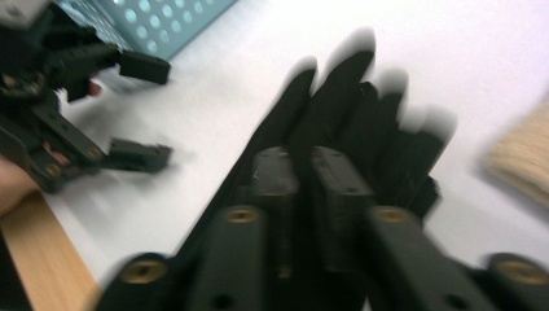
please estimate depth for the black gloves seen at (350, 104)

19.0 centimeters.

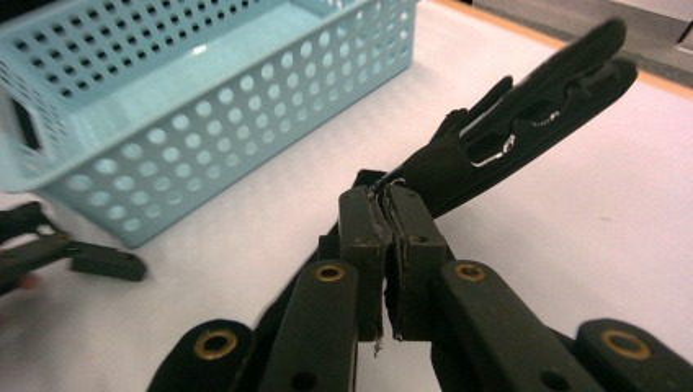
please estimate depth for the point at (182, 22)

35.6 centimeters.

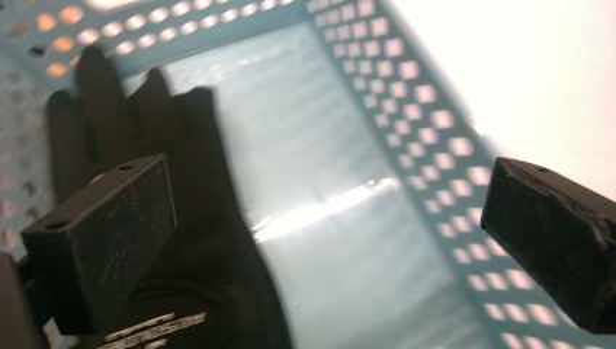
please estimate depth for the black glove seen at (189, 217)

16.3 centimeters.

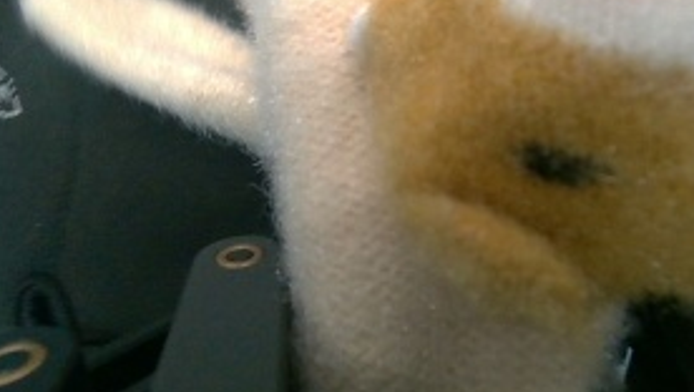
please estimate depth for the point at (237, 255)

8.4 centimeters.

